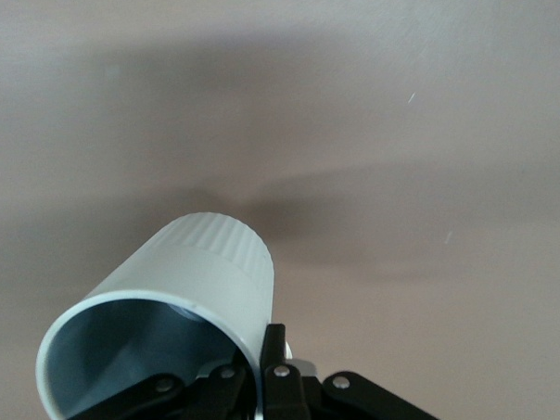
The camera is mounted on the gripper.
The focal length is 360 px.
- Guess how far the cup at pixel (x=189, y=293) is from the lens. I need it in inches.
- Approximately 5.0 in.
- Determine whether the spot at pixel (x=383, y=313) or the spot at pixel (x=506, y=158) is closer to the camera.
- The spot at pixel (x=506, y=158).
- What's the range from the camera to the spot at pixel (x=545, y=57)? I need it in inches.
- Approximately 8.4 in.
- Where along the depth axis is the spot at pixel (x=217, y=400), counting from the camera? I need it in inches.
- Approximately 3.9 in.
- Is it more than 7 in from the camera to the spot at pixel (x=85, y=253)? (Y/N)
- Y.
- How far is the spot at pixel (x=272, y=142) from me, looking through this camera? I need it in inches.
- Approximately 9.9 in.
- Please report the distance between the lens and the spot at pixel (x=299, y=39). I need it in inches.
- Approximately 8.7 in.
